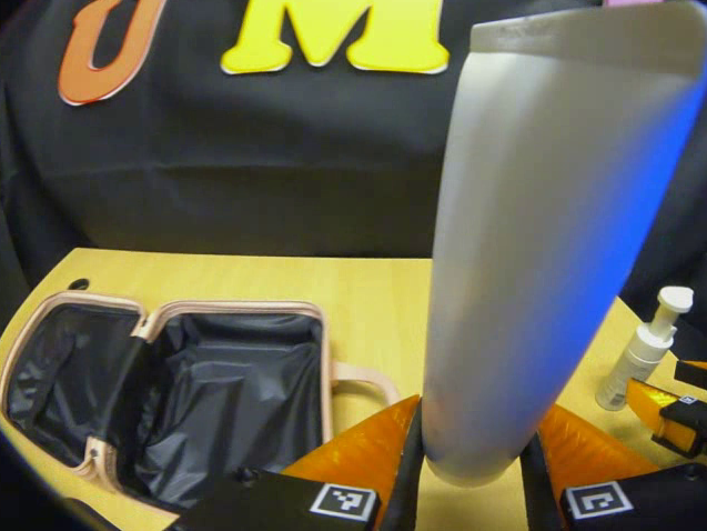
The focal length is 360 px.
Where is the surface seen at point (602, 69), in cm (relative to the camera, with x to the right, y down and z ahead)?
(2.9, -2.9, 3.0)

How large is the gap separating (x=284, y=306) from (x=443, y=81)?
39.0 centimetres

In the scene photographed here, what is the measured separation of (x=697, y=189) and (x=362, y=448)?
2.524 ft

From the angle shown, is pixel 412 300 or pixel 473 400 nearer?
pixel 473 400

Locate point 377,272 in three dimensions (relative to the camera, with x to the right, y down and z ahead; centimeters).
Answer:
(3.9, 1.3, 57.1)

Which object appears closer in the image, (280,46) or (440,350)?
(440,350)

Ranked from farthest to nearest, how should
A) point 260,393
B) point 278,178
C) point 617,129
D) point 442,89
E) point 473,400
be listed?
point 278,178 → point 442,89 → point 260,393 → point 473,400 → point 617,129

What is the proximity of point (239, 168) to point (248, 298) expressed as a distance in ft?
0.716

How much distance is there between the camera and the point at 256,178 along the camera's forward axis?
52.4 centimetres

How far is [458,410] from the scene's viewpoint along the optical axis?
3.14 inches

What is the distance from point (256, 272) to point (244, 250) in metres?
0.063

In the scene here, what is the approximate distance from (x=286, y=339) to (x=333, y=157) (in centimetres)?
29.1

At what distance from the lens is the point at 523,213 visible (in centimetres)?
4.6

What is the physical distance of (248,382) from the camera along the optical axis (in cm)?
36.4

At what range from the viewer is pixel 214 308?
395 mm

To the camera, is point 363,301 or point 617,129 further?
point 363,301

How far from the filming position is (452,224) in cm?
6.4

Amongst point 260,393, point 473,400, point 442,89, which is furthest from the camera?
point 442,89

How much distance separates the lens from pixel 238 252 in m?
0.610

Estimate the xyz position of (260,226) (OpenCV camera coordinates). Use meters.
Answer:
(-0.160, -0.070, 0.576)

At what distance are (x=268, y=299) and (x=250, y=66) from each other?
14.98 inches

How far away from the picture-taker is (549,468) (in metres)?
0.073

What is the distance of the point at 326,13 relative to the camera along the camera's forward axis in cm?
37.4
